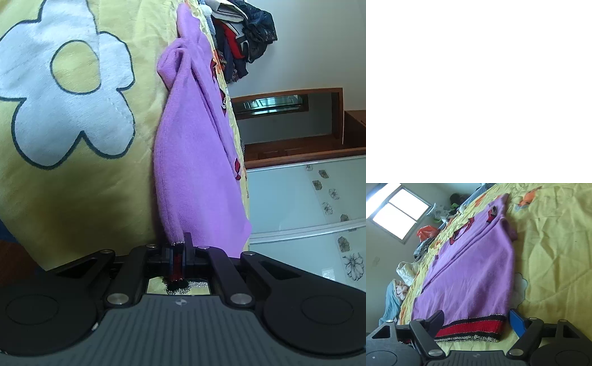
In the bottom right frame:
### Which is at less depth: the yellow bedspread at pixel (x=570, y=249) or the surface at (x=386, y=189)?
the yellow bedspread at pixel (x=570, y=249)

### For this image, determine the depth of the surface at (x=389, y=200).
2102 millimetres

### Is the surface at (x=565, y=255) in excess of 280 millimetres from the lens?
no

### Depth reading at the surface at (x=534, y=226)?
204 millimetres

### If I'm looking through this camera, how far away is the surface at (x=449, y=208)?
2641 millimetres

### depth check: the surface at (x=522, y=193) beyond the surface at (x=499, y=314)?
yes

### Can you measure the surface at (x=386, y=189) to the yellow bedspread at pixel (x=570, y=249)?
3395 millimetres

